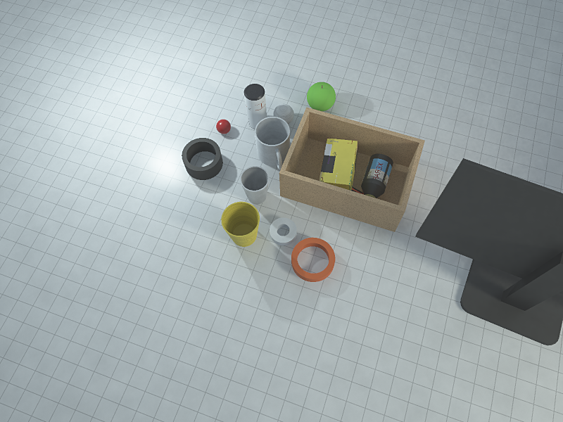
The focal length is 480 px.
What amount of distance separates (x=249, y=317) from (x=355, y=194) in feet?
1.223

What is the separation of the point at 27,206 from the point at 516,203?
113.2cm

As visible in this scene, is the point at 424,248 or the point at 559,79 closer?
the point at 424,248

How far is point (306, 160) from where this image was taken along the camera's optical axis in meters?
1.279

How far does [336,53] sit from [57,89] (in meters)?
0.821

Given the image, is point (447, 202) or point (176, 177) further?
point (176, 177)

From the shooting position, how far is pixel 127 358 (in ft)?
3.536

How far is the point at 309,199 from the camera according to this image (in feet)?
3.929

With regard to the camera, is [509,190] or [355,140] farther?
[355,140]

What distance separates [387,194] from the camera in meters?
1.233

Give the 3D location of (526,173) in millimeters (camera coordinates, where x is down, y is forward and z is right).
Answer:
(-98, 1254, 636)

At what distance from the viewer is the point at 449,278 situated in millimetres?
1140

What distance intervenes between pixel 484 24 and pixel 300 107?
640mm

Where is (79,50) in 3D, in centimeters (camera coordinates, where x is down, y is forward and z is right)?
(-48.3, 145.8, -60.8)

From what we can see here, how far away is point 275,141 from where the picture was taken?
1304 mm

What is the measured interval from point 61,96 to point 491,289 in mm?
1257

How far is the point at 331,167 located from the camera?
1178 millimetres

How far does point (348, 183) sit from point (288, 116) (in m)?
0.272

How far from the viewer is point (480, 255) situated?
1018mm

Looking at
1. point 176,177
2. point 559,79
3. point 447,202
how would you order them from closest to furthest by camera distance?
point 447,202 < point 176,177 < point 559,79

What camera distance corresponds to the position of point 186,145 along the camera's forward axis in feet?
4.109

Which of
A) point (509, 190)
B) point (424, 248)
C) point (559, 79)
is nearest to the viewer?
point (509, 190)

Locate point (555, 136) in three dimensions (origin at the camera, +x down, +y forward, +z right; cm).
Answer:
(-19.9, 129.8, 73.6)
